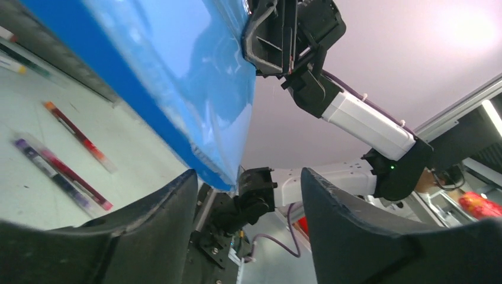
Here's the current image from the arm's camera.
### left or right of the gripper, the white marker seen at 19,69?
left

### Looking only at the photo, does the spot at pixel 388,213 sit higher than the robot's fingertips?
no

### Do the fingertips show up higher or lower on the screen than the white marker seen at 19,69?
lower

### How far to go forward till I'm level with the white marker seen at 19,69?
around 24.2 centimeters

